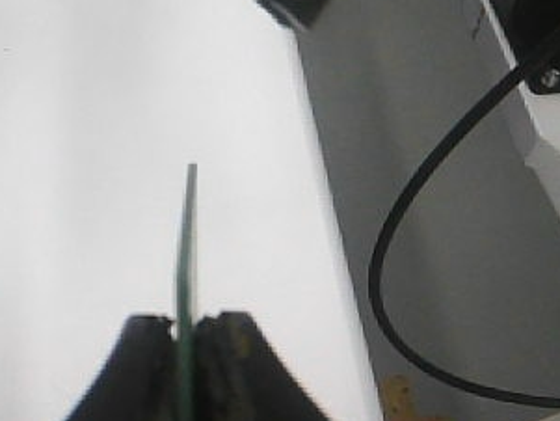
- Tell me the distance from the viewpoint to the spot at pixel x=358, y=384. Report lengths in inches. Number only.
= 14.7
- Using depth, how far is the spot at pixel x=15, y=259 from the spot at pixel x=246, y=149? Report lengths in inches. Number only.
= 4.7
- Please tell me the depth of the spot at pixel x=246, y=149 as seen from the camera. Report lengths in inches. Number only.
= 17.0
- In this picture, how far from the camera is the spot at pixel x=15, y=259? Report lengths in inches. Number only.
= 15.0
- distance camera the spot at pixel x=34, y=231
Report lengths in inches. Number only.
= 15.3
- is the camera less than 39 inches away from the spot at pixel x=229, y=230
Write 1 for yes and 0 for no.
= 1
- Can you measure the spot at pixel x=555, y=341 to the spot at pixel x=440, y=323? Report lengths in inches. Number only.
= 5.6
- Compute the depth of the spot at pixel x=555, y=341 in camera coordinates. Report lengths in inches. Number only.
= 47.7
